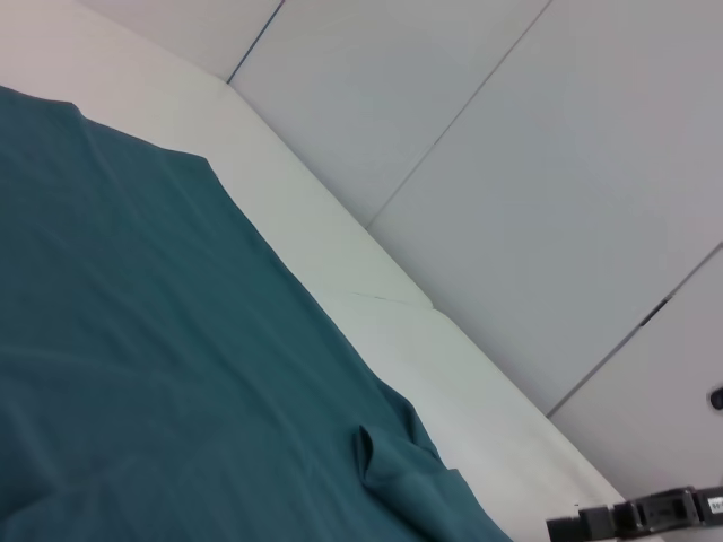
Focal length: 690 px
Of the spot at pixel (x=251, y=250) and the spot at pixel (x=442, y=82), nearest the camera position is the spot at pixel (x=251, y=250).
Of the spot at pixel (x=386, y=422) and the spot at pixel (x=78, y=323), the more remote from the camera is the spot at pixel (x=386, y=422).
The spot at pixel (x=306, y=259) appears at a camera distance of seventy-five centimetres.
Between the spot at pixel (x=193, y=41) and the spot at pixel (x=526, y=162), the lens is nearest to the spot at pixel (x=526, y=162).
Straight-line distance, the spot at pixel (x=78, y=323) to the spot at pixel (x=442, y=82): seventy-six centimetres.
